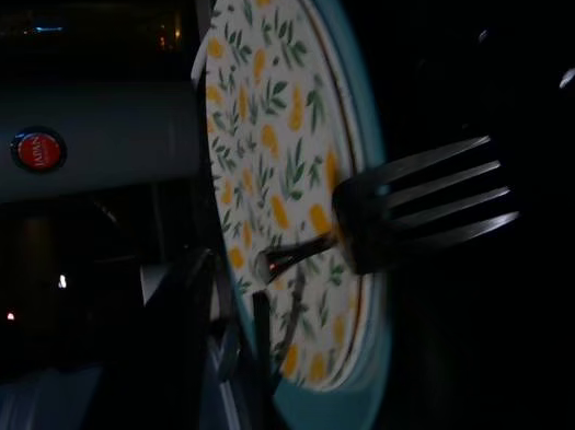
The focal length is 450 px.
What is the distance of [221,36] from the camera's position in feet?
0.784

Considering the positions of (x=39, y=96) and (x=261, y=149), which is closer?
(x=261, y=149)

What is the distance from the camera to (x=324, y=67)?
0.437 ft

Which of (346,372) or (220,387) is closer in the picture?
(346,372)

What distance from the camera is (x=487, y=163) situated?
0.319 ft

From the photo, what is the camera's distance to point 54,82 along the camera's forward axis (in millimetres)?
432

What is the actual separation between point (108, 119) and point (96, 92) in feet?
0.106

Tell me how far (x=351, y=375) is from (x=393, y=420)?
0.024 meters

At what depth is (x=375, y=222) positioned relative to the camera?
0.350 feet

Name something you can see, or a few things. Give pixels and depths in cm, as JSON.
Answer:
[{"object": "fork", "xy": [360, 227], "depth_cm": 11.1}]

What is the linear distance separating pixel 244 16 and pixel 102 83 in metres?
0.304

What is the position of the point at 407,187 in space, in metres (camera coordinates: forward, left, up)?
(0.102, -0.027, 0.006)

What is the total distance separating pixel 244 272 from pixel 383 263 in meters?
0.200

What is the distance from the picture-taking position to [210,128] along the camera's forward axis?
0.991 ft

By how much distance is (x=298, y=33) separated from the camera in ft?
0.509

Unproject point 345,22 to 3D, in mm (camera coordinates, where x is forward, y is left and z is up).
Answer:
(130, -17, 57)

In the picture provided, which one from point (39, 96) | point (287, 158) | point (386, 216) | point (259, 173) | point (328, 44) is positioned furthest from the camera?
point (39, 96)

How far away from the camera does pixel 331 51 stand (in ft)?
0.425
